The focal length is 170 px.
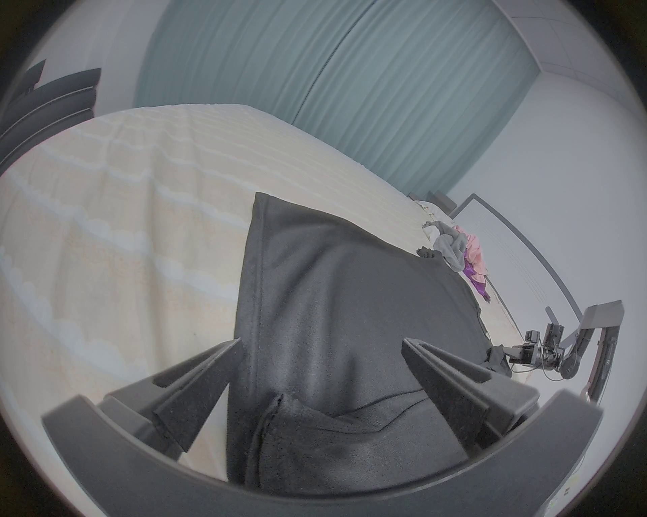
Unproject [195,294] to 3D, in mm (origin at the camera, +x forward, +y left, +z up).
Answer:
(101, 86, -24)

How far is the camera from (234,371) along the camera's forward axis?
0.080 meters

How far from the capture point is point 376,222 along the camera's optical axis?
391 millimetres

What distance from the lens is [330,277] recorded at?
17.2 cm

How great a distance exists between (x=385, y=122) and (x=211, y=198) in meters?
1.624

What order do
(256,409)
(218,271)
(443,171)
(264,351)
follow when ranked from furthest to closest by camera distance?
(443,171), (218,271), (264,351), (256,409)

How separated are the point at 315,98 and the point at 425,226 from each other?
127.4 centimetres

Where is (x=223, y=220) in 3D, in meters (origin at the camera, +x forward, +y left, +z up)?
(0.157, 0.098, 0.038)

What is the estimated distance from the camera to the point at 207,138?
26.2 cm

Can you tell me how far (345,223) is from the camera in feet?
0.829

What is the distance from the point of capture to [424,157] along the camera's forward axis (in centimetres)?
138.2

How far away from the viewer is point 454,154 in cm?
133.3

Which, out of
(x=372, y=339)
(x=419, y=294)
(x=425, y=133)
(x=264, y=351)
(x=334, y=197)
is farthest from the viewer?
(x=425, y=133)

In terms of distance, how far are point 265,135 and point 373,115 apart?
1.211 metres

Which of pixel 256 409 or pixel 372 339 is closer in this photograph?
pixel 256 409

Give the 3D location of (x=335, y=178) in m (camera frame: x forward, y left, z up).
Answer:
(0.467, -0.035, 0.226)

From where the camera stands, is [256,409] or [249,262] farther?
[249,262]

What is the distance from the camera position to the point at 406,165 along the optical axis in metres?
1.452

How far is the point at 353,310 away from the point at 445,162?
2016 mm

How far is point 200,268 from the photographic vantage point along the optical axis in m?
0.115

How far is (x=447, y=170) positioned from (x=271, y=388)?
2149 millimetres

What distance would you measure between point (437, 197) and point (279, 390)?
2.154 metres

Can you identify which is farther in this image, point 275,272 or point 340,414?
point 275,272
